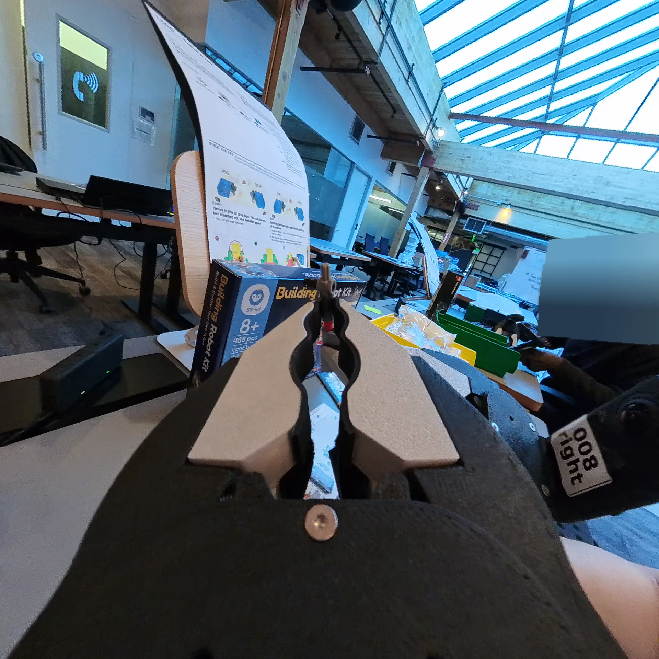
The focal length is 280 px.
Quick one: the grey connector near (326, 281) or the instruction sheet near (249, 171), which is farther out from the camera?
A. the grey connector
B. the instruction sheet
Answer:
B
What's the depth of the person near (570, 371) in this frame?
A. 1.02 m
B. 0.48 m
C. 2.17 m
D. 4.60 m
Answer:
A
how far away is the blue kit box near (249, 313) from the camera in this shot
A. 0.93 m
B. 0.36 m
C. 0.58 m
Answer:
B
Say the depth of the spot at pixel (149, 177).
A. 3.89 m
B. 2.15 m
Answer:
A
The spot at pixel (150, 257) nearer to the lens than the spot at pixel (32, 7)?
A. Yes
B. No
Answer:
A
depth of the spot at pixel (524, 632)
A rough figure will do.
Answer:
0.04 m
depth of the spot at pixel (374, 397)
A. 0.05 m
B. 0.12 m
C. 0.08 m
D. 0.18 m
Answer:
C
